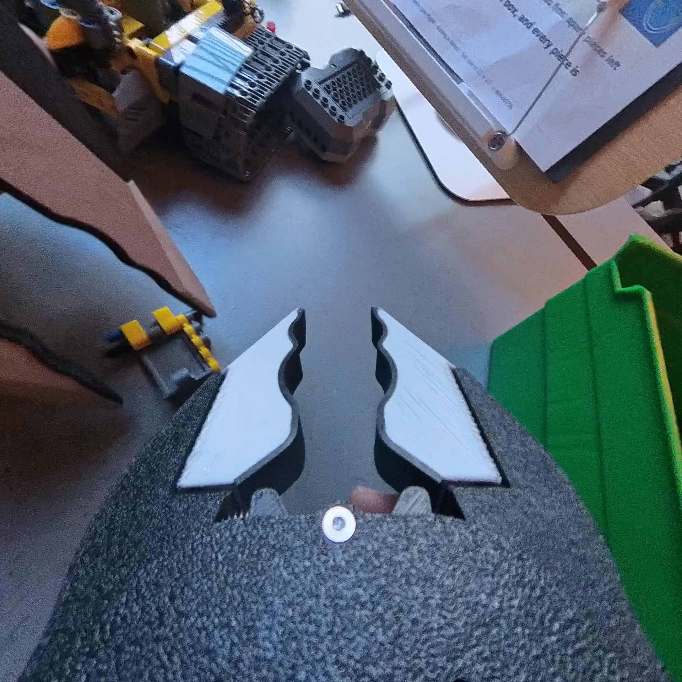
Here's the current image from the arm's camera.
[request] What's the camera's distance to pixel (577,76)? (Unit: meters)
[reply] 0.174 metres.
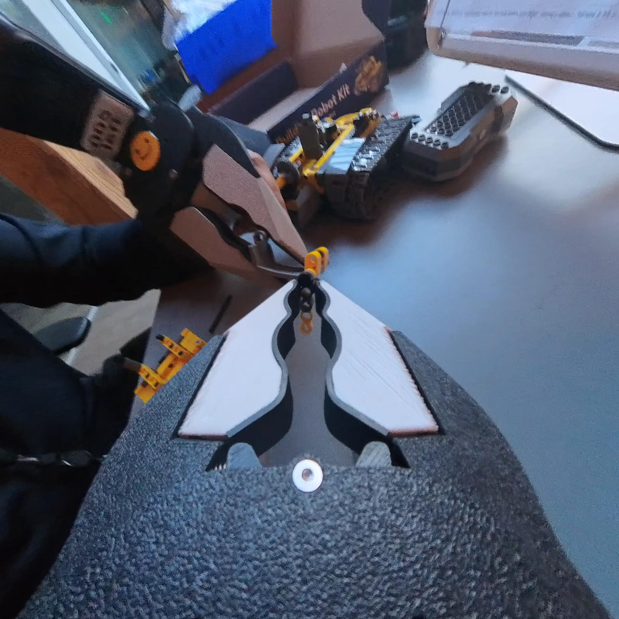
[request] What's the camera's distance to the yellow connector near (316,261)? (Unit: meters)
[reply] 0.147 metres.
